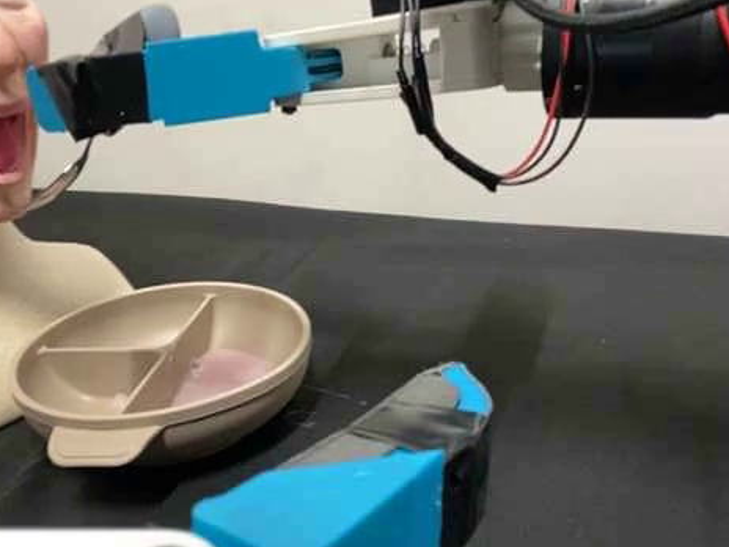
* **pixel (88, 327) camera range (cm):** 45.8
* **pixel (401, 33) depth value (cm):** 30.9
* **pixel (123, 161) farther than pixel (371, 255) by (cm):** 23.8
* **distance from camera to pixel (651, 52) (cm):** 28.1
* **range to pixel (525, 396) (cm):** 42.1
